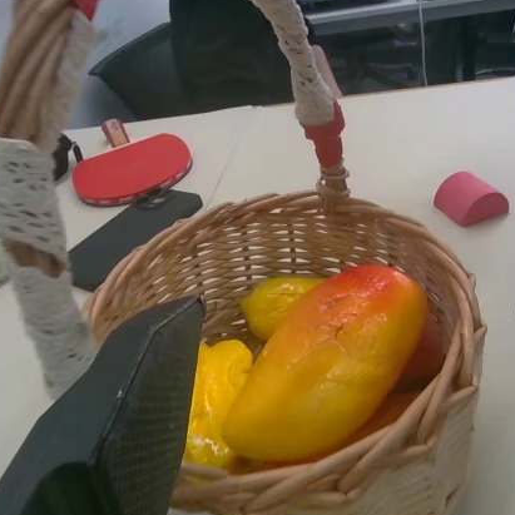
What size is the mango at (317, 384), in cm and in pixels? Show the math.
Physical size ≈ 11.3 cm
Endpoints: (268, 463), (391, 268)
Apparent size = √((391 - 268)² + (463 - 268)²) = 231 px
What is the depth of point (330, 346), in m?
0.224
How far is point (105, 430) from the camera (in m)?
0.059
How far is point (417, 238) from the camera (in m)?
0.281
